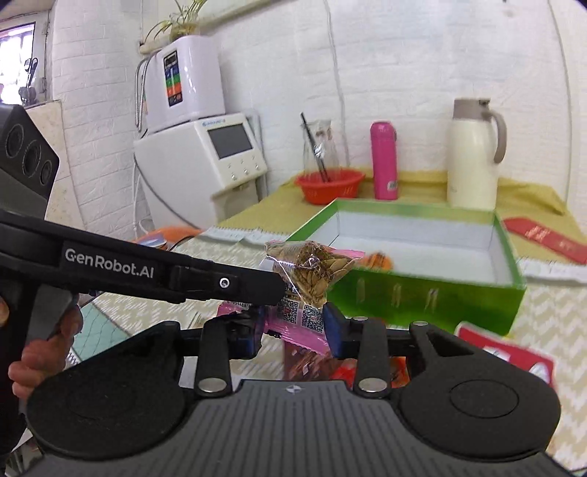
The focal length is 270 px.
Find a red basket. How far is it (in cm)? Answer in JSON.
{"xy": [318, 192], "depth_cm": 64.9}
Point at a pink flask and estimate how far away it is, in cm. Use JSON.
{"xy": [384, 136], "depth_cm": 60.1}
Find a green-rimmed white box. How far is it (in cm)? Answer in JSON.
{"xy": [455, 270], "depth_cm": 33.6}
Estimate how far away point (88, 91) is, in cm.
69.9
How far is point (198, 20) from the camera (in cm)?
70.0
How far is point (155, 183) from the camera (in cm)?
87.3
